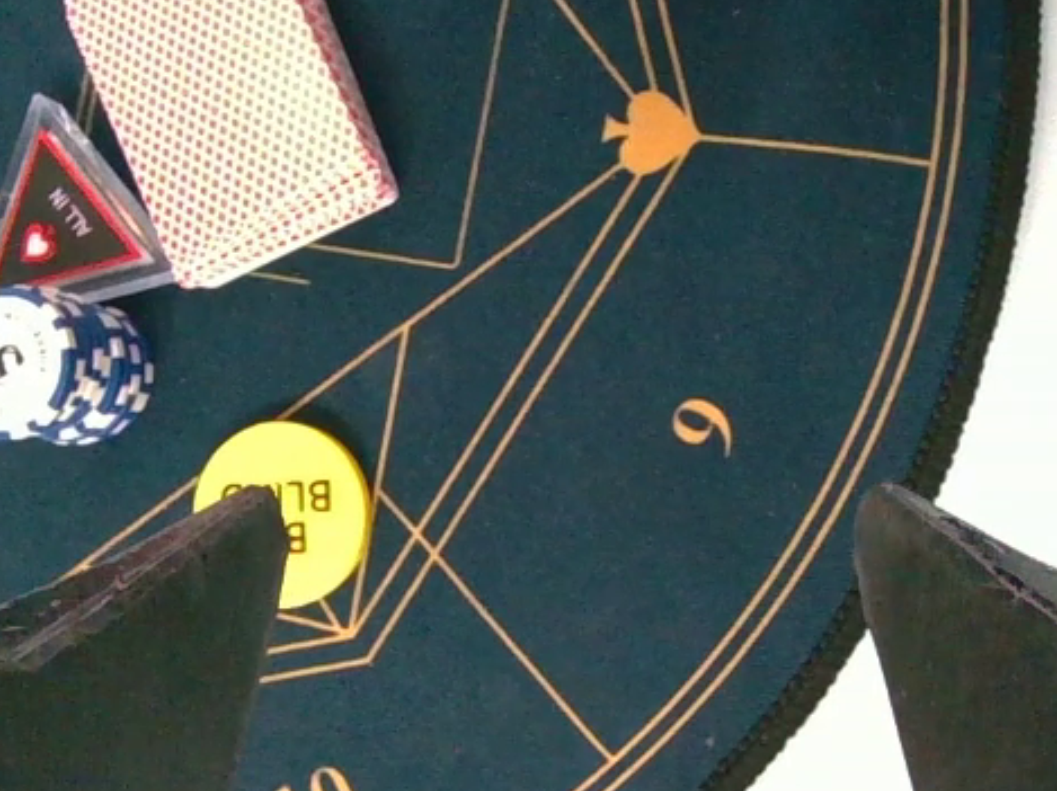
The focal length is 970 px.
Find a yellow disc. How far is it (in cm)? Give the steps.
Pixel: (285, 458)
Opposite edges: (232, 435), (353, 572)
Size in pixels = √((353 - 232)² + (572 - 435)²) = 183 px
True size ≈ 5.1 cm
Depth = focal length · true size / size in pixels = 970 · 5.1 / 183 = 27.0 cm
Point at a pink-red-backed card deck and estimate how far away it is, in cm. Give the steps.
Pixel: (199, 19)
Opposite edges: (116, 133), (336, 39)
Size in pixels = √((336 - 116)² + (133 - 39)²) = 239 px
True size ≈ 6.8 cm
Depth = focal length · true size / size in pixels = 970 · 6.8 / 239 = 27.6 cm
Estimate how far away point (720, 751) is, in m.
0.240
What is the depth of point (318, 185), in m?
0.256
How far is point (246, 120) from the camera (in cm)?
26.1
